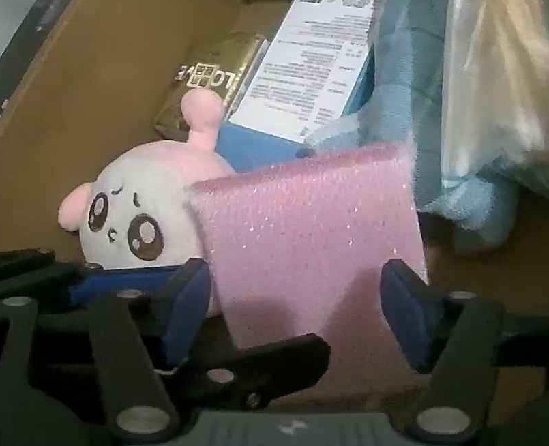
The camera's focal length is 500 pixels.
**What depth does the camera see pixel [282, 196] at?**
Approximately 198 mm.

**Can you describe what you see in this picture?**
Black gripper fingers reach toward a sparkly pink block-like object in a brown container that also holds a soft toy with a face, a blue item with a white printed label, a gold package, a light-blue cloth and something in clear plastic.

**what depth is the point located at [136, 218] at**
Approximately 234 mm.

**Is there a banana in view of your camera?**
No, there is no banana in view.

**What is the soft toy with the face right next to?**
It is right next to the sparkly pink block-like object.

